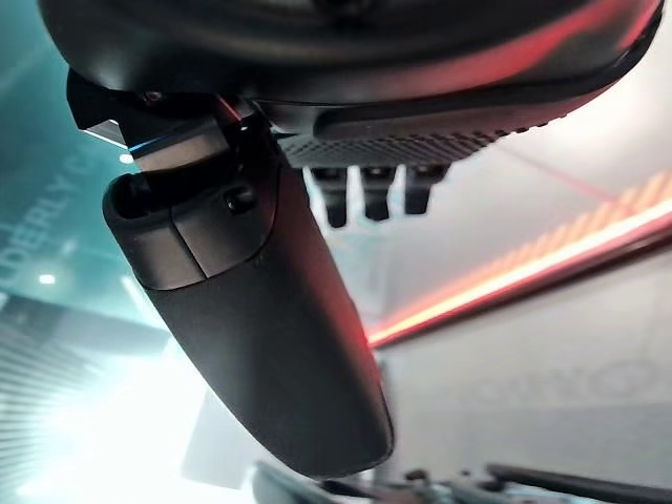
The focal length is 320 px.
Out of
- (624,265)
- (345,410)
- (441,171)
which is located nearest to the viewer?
(345,410)

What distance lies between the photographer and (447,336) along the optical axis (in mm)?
1125

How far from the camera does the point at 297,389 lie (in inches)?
2.88

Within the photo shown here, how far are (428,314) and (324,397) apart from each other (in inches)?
43.85

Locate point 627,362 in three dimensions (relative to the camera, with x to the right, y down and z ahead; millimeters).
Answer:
(555, 191, 596)

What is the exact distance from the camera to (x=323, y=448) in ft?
0.27

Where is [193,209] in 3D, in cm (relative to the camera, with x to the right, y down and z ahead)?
(-2.4, -0.9, 5.5)

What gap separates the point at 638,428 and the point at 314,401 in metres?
0.77

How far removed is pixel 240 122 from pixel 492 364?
1021 millimetres

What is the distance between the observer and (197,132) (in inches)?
2.15

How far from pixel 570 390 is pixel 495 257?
32.6 centimetres

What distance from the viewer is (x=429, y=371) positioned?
1175 mm

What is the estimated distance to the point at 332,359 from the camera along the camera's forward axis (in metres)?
0.07

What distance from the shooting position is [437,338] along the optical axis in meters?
1.18

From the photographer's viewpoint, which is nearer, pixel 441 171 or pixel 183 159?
pixel 183 159

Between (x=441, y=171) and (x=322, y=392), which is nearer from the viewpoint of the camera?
(x=322, y=392)

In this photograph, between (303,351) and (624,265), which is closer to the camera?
(303,351)

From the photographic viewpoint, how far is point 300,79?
48 mm

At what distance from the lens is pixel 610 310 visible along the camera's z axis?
2.116 feet

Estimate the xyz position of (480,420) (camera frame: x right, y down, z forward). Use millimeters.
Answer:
(414, 452, 904)

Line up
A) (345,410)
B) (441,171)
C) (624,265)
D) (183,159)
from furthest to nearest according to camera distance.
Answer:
1. (624,265)
2. (441,171)
3. (345,410)
4. (183,159)

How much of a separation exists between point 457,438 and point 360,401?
43.10 inches

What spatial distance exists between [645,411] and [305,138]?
2.601 ft
